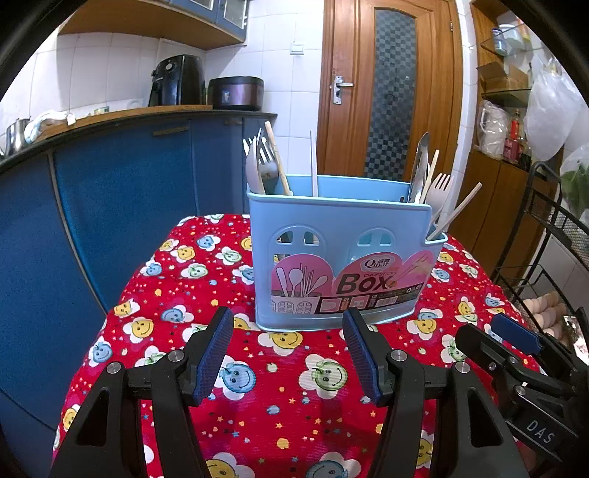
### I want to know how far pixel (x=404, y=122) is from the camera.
Approx. 1.05 m

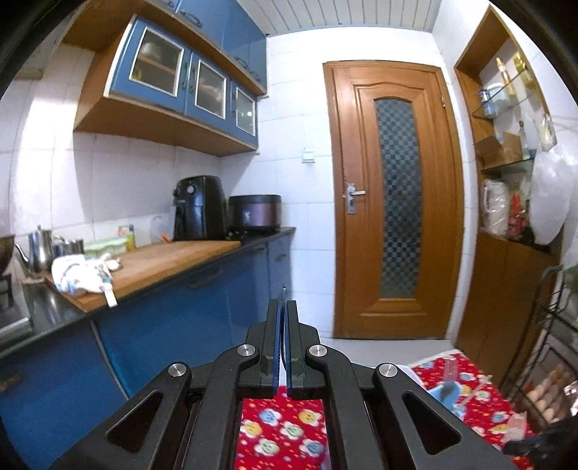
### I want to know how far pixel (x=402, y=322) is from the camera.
Approx. 1.31 m

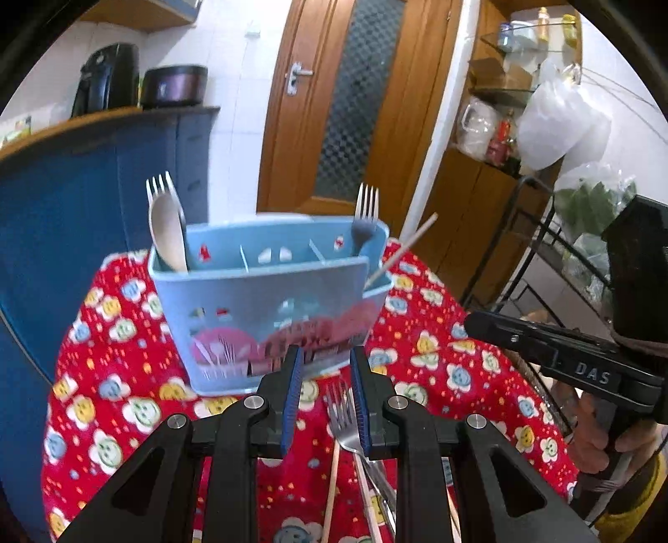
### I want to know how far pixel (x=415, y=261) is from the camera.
Approx. 0.47 m

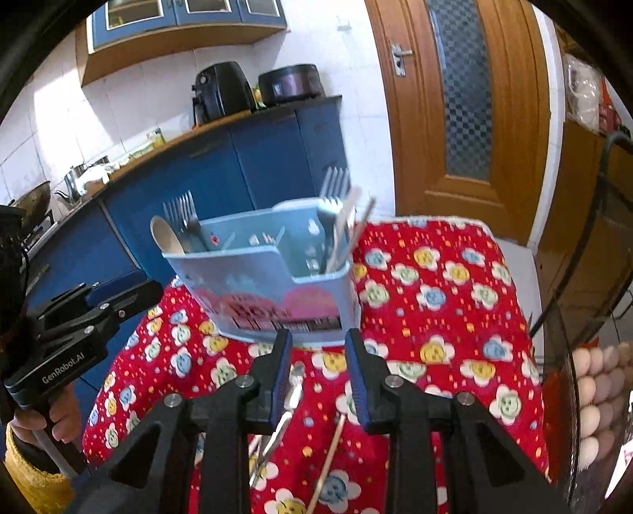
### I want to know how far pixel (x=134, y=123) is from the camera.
Approx. 0.70 m

